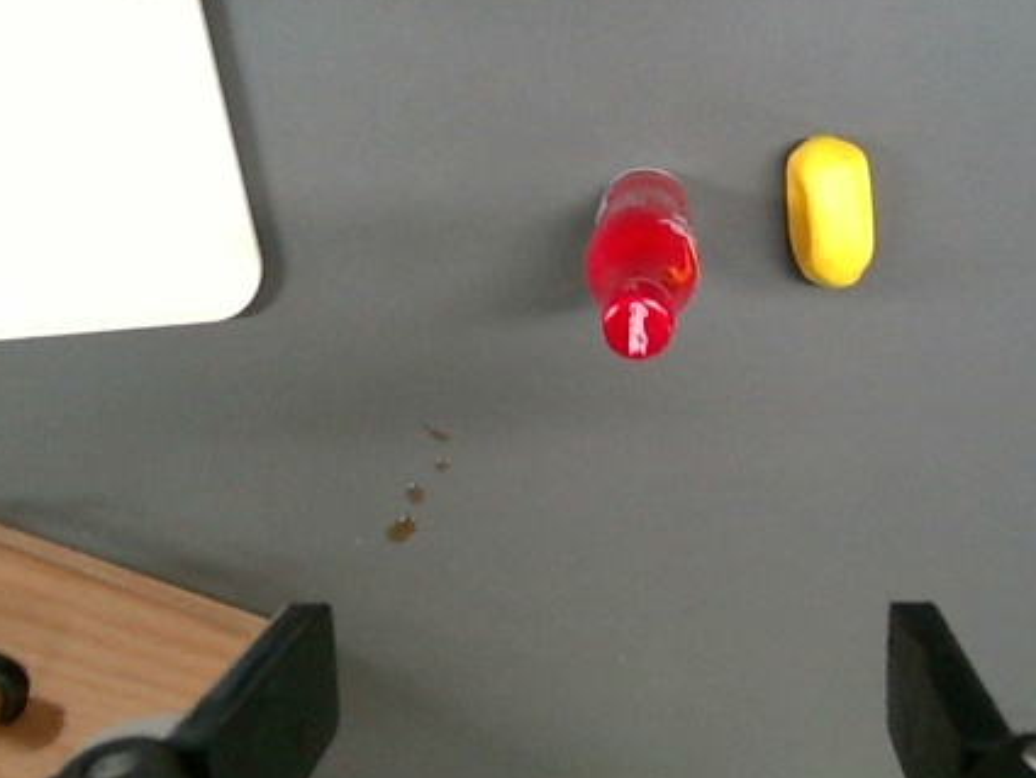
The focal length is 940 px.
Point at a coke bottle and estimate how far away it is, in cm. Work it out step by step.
Position in the image: (642, 262)
Opposite edges: (586, 264), (698, 264)
Apparent size = 698 − 586 = 112 px
Physical size ≈ 4.9 cm
Distance = focal length × physical size ÷ apparent size = 940 × 4.9 ÷ 112 = 41.1 cm
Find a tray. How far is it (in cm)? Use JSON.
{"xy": [42, 81], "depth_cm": 50.0}
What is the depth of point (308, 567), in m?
0.60
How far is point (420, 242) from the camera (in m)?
0.53
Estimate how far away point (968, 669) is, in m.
0.12
